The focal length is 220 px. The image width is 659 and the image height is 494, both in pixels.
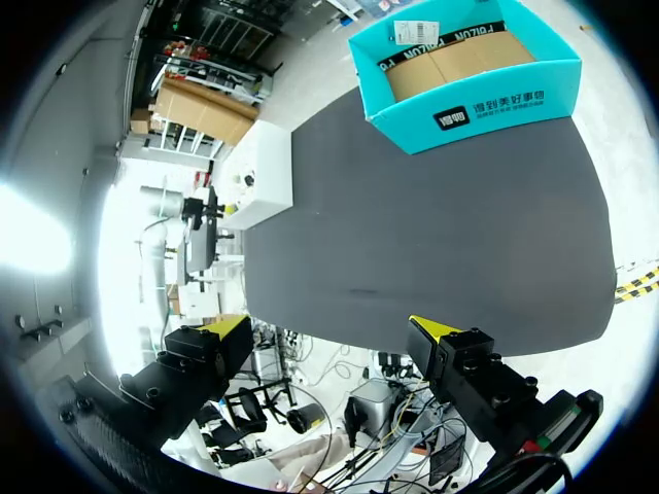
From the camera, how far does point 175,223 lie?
3166 mm

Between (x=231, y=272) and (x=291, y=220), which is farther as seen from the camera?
(x=231, y=272)

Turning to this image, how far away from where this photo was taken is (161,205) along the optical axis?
1.825 feet

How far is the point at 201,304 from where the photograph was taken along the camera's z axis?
128.81 inches

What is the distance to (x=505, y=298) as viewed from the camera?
0.893ft

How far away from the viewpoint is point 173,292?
335.3 cm

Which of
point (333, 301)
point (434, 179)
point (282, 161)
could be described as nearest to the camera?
point (434, 179)

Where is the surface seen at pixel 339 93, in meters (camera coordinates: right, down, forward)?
(0.075, -1.422, 1.716)

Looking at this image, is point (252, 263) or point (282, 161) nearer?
point (282, 161)

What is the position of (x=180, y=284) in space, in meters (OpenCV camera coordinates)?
(-2.350, 0.649, 2.774)

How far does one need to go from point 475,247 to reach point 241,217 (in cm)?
72.3

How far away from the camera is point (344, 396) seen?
1428 millimetres

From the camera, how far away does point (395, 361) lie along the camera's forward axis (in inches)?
40.73

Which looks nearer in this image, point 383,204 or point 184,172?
point 383,204

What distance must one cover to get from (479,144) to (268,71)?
160.07 inches

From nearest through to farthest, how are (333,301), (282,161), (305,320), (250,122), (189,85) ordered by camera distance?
1. (333,301)
2. (305,320)
3. (282,161)
4. (189,85)
5. (250,122)

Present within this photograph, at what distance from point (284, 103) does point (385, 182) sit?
270.5 cm

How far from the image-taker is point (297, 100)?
87.50 inches

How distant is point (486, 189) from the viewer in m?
0.305

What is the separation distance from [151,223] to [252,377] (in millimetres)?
1906

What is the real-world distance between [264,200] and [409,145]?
0.426 m

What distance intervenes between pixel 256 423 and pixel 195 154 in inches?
216.40

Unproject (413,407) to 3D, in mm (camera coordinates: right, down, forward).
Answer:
(450, 900, 880)
